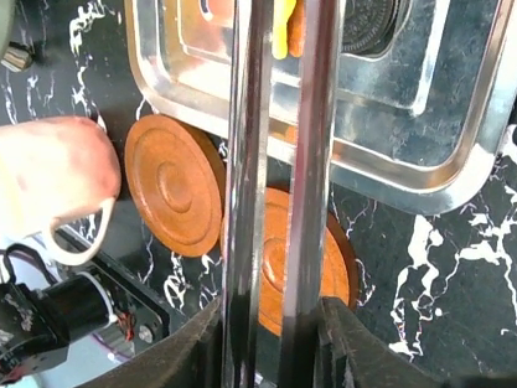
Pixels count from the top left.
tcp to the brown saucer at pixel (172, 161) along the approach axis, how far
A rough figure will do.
Roughly 19 cm
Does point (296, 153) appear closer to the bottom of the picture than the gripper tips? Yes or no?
No
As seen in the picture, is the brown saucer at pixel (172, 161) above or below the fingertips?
Above
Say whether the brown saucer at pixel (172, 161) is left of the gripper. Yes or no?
Yes
